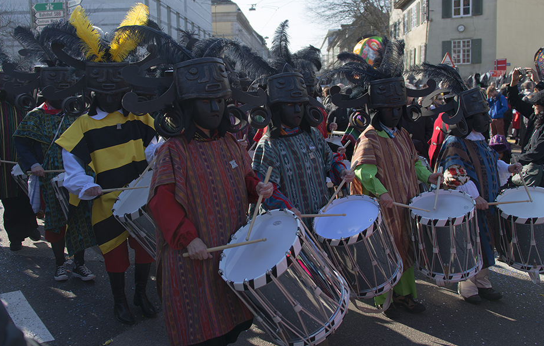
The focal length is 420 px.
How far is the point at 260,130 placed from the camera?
5117 millimetres

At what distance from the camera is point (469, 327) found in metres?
3.34

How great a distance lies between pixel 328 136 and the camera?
632cm

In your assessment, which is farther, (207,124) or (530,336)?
(530,336)

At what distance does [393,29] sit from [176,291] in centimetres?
2552

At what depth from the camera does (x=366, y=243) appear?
273 cm

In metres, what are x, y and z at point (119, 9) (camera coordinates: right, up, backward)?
(-7.90, 8.48, -21.85)

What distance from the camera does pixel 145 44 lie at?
2.94 meters

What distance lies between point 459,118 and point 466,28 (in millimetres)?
24324

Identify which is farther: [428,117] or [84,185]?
[428,117]

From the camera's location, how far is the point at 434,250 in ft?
10.1

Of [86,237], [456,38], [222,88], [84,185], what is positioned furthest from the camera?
[456,38]

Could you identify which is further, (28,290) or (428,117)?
(428,117)

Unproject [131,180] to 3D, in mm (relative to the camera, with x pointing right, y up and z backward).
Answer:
(-1180, -64, -3540)

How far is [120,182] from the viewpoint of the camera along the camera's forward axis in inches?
137

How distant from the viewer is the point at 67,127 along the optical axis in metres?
4.02

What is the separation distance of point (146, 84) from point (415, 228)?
2.21 metres

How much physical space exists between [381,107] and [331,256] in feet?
4.63

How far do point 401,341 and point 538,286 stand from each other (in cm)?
180

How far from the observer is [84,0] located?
2091 centimetres

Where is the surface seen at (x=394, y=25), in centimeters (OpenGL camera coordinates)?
(767, 920, -2616)

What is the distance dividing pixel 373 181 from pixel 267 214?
1.21 metres

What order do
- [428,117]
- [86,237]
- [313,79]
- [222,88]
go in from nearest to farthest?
[222,88], [86,237], [313,79], [428,117]
